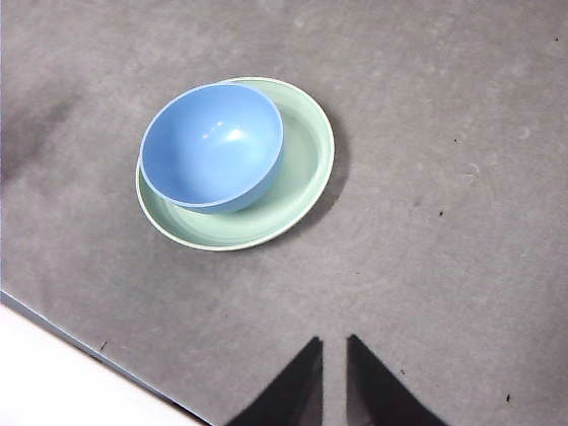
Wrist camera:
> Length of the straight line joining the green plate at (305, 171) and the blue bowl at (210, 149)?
10.5 cm.
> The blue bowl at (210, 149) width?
12.9 cm.
